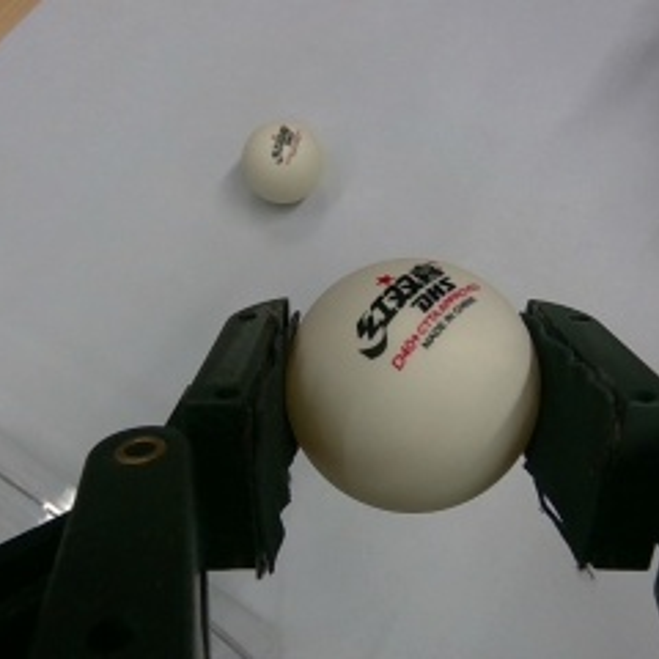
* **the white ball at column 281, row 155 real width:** 3.8 cm.
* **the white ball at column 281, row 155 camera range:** 27.9 cm.
